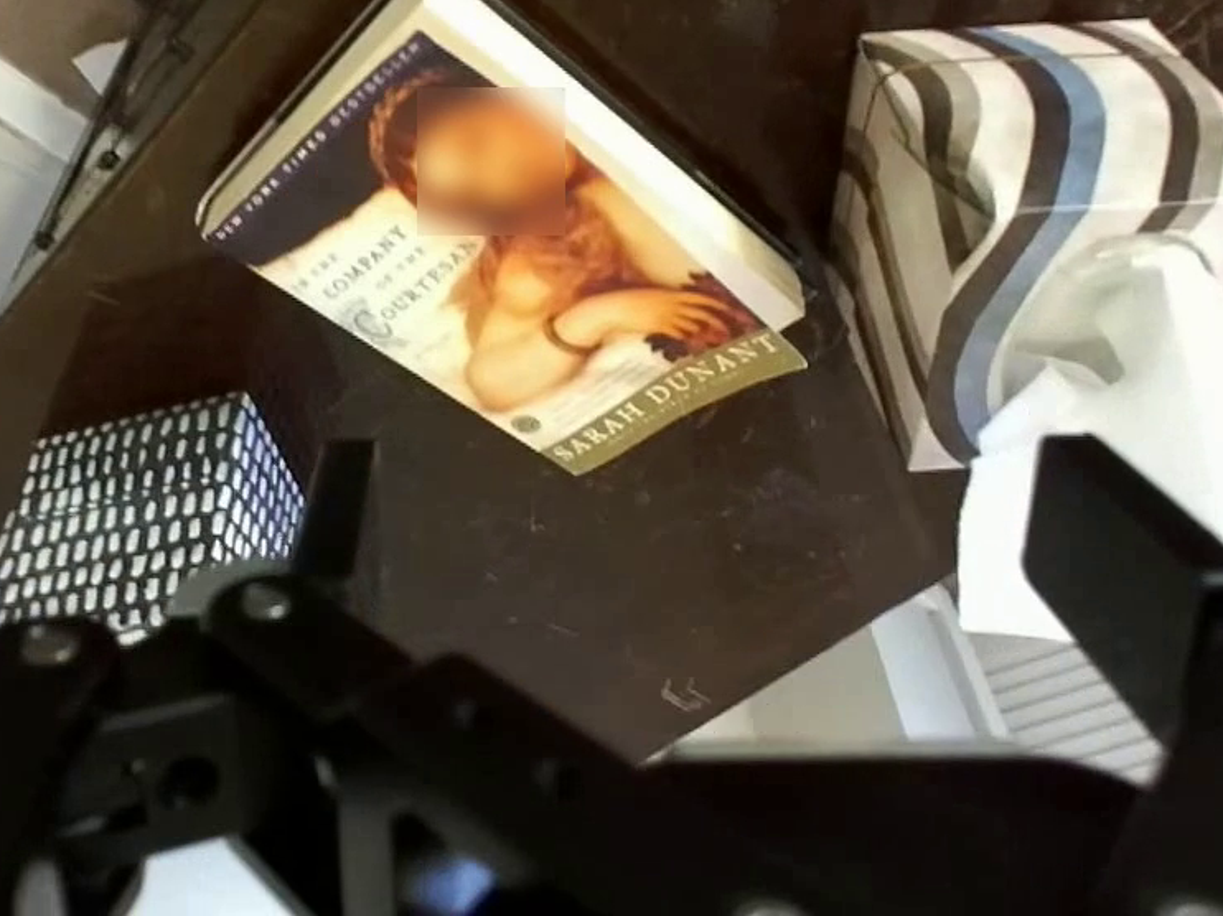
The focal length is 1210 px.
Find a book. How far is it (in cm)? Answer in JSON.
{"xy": [450, 196], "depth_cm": 44.1}
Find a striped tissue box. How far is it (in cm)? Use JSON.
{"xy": [1044, 139], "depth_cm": 39.7}
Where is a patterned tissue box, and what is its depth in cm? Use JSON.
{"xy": [157, 490], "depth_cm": 52.5}
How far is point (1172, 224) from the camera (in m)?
0.379
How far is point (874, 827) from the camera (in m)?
0.088
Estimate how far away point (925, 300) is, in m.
0.410
